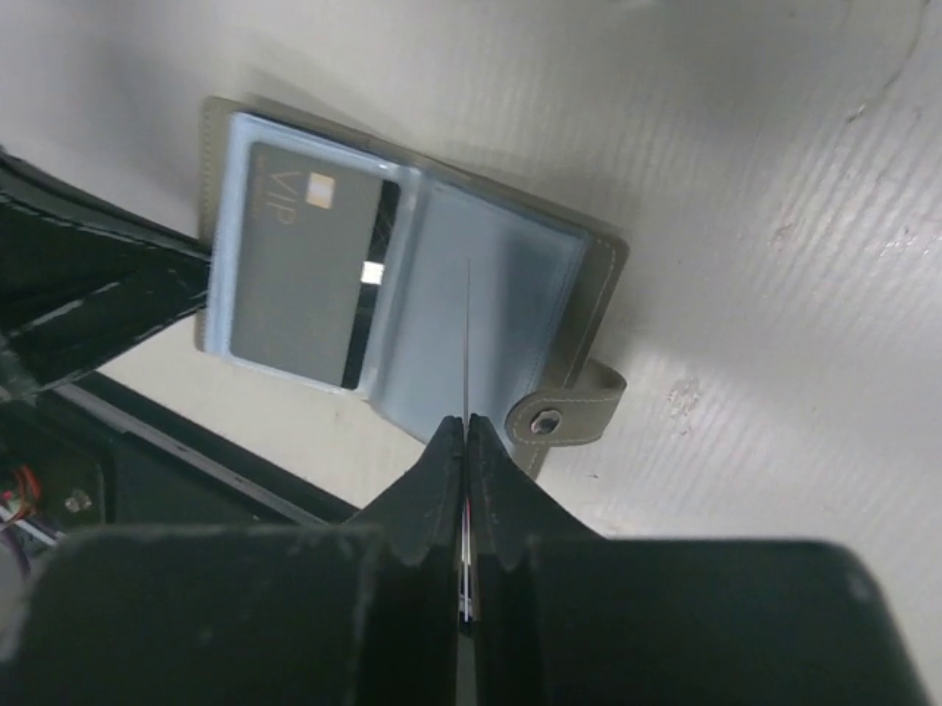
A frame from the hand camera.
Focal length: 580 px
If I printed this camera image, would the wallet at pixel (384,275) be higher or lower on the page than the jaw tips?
The wallet at pixel (384,275) is higher in the camera image.
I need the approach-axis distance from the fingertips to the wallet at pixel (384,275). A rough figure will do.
8 cm or so.
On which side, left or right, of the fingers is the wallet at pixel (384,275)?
I'm going with left.
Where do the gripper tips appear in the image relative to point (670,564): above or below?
The gripper tips appear above point (670,564) in the image.
